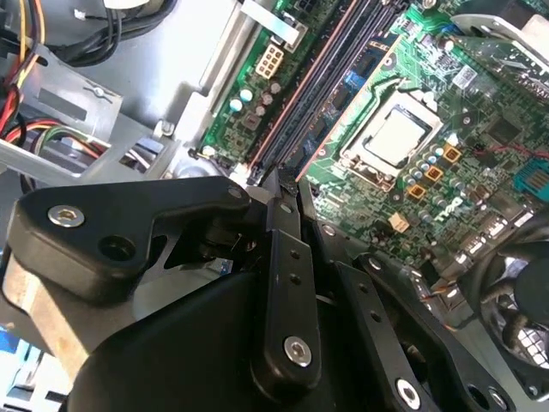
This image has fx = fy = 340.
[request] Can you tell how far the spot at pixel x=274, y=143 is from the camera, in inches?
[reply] about 9.6 inches
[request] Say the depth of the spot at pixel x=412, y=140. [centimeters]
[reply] about 24.6 centimeters
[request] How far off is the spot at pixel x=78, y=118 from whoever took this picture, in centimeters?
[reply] about 19.8 centimeters
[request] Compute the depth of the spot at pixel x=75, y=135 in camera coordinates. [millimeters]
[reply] about 204 millimeters
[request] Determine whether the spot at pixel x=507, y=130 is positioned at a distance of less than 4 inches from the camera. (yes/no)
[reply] no
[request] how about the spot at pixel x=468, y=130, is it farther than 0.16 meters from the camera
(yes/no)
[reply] yes
